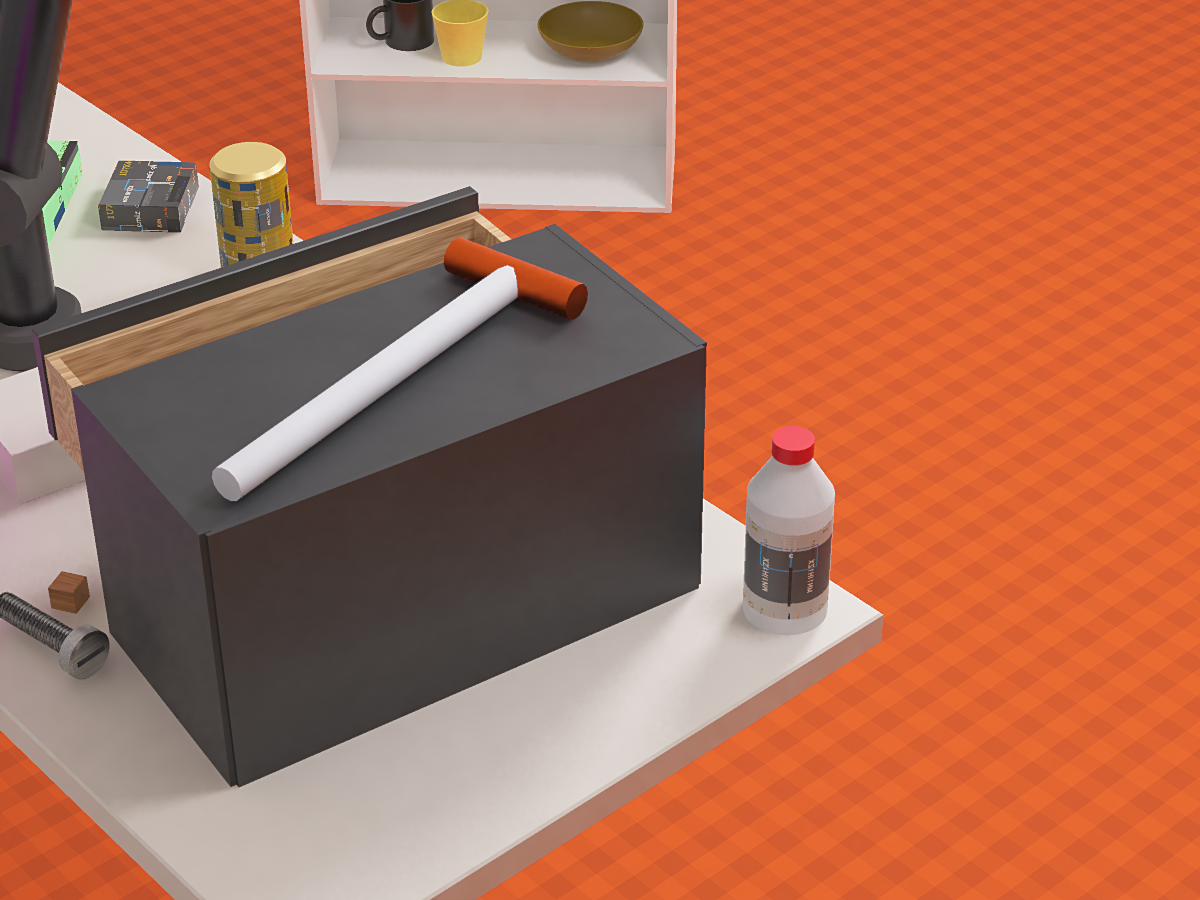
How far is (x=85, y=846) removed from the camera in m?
2.746

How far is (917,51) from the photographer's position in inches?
169.58

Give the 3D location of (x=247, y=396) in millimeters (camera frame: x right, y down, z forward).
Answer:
(-240, -36, 1677)

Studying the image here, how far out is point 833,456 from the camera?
10.944 ft

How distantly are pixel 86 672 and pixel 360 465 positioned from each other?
0.299 m

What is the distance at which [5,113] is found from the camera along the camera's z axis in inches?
77.14

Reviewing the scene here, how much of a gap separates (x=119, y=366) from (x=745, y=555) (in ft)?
1.566

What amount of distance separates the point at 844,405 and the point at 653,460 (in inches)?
67.31

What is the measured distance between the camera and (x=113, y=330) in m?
1.793

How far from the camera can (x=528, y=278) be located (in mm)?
1753

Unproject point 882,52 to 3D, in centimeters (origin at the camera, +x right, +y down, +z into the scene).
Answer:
(49.3, -69.4, 430.5)

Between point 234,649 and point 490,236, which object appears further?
point 490,236

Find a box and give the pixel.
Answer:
(148, 196)

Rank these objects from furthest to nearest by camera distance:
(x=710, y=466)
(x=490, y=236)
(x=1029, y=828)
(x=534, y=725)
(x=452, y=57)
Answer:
1. (x=452, y=57)
2. (x=710, y=466)
3. (x=1029, y=828)
4. (x=490, y=236)
5. (x=534, y=725)

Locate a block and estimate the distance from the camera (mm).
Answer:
(68, 592), 1818 mm

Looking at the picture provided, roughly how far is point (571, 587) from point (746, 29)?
275.8cm

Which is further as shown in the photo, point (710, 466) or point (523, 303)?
point (710, 466)

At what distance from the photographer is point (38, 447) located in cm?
192.2

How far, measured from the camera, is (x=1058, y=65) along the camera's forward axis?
13.981 feet
